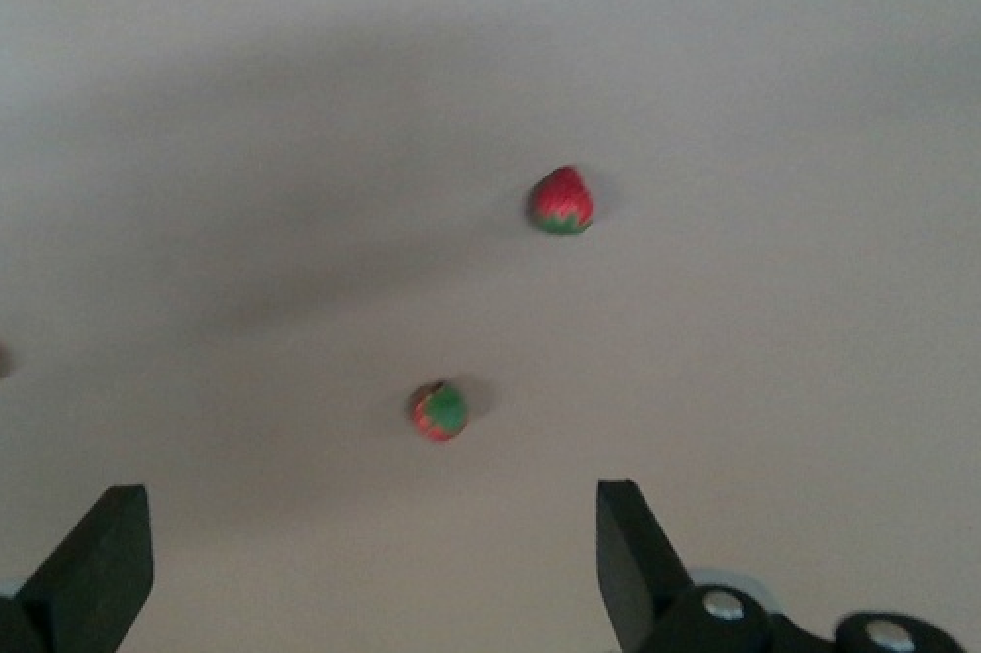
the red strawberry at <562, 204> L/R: right
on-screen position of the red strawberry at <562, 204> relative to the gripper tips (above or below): above
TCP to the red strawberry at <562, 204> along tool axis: 9.9 in
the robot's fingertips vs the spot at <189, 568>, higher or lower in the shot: higher
